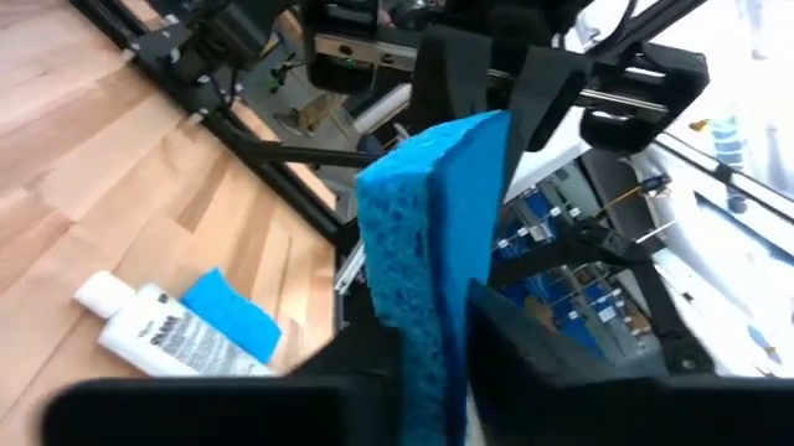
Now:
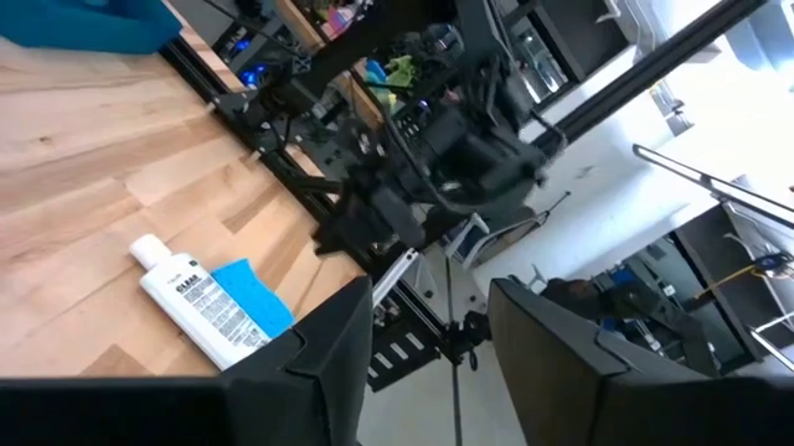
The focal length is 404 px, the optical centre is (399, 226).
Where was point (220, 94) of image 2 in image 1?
[137, 37]
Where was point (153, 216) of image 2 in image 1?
[88, 234]
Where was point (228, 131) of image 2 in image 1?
[156, 89]
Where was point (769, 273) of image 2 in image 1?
[651, 193]
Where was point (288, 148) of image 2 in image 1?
[233, 105]
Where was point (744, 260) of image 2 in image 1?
[633, 182]
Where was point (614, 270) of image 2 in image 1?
[529, 194]
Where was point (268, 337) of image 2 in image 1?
[265, 367]
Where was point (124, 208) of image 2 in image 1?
[48, 232]
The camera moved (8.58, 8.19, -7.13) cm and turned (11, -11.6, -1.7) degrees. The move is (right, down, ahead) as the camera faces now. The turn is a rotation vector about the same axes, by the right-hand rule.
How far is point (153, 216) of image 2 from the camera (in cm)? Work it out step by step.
Match in image 1: (88, 234)
Lens distortion: small
With the camera's turn undone = (88, 234) rotated by (-11, 11.6, 1.7) degrees = (197, 300)
Disparity in y = 300 − 216 = 84 px
Pixels from centre = 300 − 226 = 74 px
Depth = (focal length × move down − pixels from centre × move ahead) ÷ disparity = (404 × 8.19 − 74 × (-7.13)) ÷ 84 = (3308.76 − (-527.62)) ÷ 84 = 3836.38 ÷ 84 = 45.7 cm
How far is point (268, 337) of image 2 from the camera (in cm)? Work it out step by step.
Match in image 1: (265, 367)
Lens distortion: small
With the camera's turn undone = (265, 367) rotated by (-11, 11.6, 1.7) degrees = (338, 449)
Disparity in y = 449 − 337 = 112 px
Pixels from centre = 449 − 226 = 223 px
Depth = (focal length × move down − pixels from centre × move ahead) ÷ disparity = (404 × 8.19 − 223 × (-7.13)) ÷ 112 = (3308.76 − (-1589.99)) ÷ 112 = 4898.75 ÷ 112 = 43.7 cm
